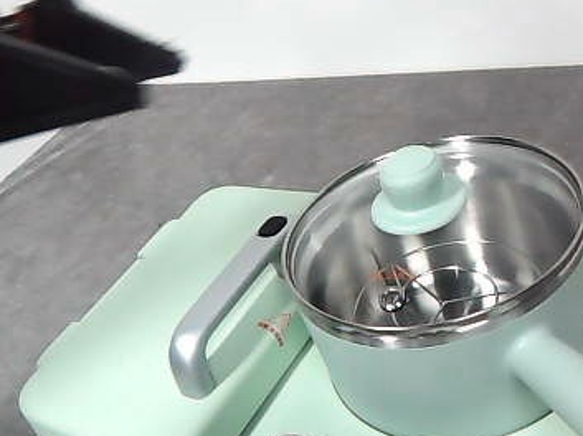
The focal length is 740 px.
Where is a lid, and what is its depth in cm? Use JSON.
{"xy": [446, 236], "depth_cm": 38.5}
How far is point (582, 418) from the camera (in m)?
0.32
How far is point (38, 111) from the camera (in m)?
0.32
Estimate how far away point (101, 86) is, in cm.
31.8
